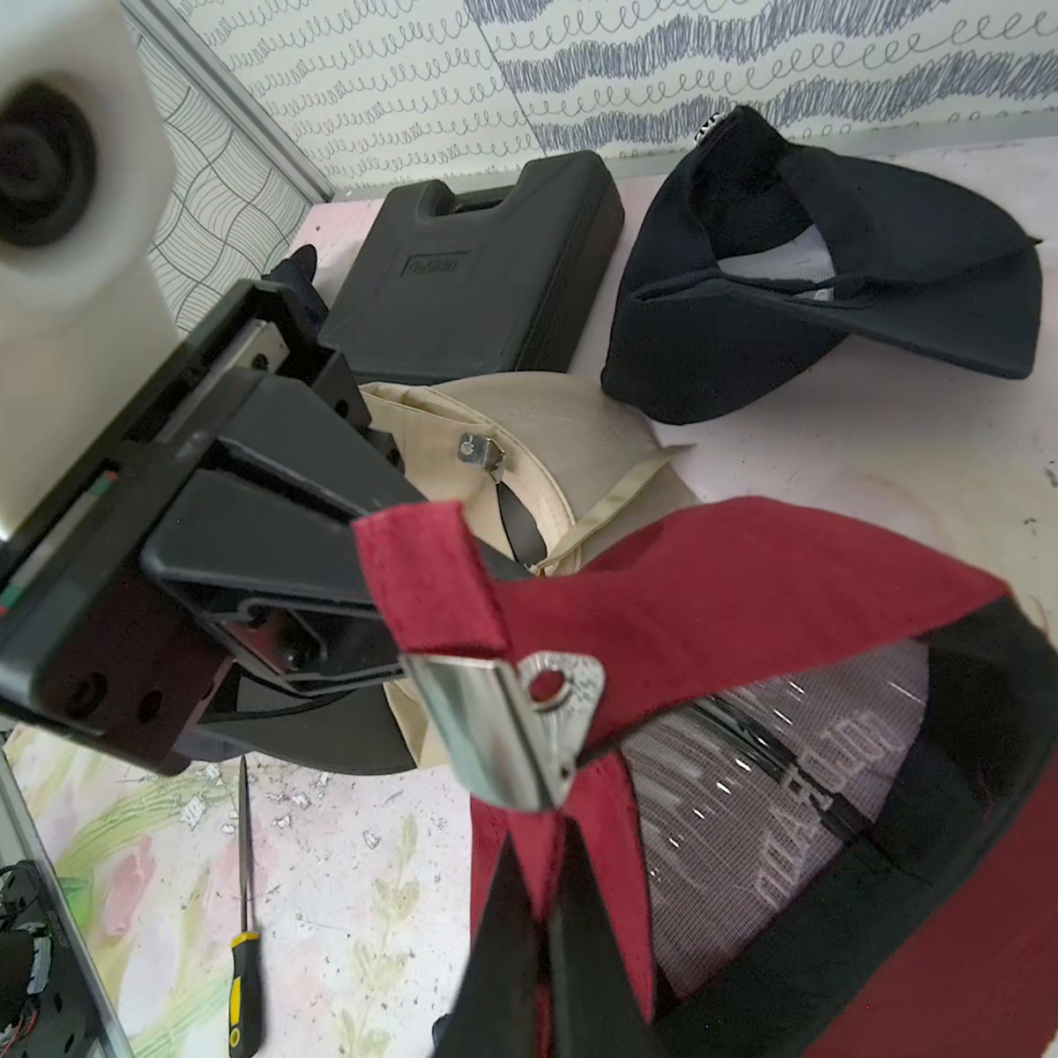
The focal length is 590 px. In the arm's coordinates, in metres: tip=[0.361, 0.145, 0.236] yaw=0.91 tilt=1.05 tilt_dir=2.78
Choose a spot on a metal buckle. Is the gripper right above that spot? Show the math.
Metal buckle: at (501, 724)
Going straight down, the gripper lands at: (759, 871)
Gap right in the picture ≈ 0.011 m, after correcting for the viewing angle (in raw pixels, the point is left of the landing spot)
Gap up in the picture ≈ 0.012 m
Picture right, in the arm's axes = (cos(yaw), sin(yaw)) = (cos(0.91), sin(0.91)) = (0.614, 0.790)
Picture up, in the arm's axes = (-sin(yaw), cos(yaw)) = (-0.790, 0.614)
Move = gap right · picture right + gap up · picture up = 0.011 · (0.614, 0.790) + 0.012 · (-0.790, 0.614) = (-0.003, 0.016) m
Target = tip + move = (0.361, 0.145) + (-0.003, 0.016) = (0.358, 0.161) m
Length of the move = √((-0.003)² + 0.016²) = 0.016 m
Lined up (within 0.02 m)? 0.016 < 0.02, so yes
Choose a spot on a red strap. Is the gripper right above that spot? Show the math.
Red strap: at (428, 585)
Going straight down, the gripper lands at: (759, 871)
Gap right in the picture ≈ 0.007 m, after correcting for the viewing angle (in raw pixels, the point is left of the landing spot)
Gap up in the picture ≈ 0.026 m
Picture right, in the arm's axes = (cos(yaw), sin(yaw)) = (cos(0.91), sin(0.91)) = (0.614, 0.790)
Picture up, in the arm's axes = (-sin(yaw), cos(yaw)) = (-0.790, 0.614)
Move = gap right · picture right + gap up · picture up = 0.007 · (0.614, 0.790) + 0.026 · (-0.790, 0.614) = (-0.016, 0.021) m
Target = tip + move = (0.361, 0.145) + (-0.016, 0.021) = (0.345, 0.166) m
Length of the move = √((-0.016)² + 0.021²) = 0.026 m
Lined up (within 0.02 m)? 0.026 ≥ 0.02, so no
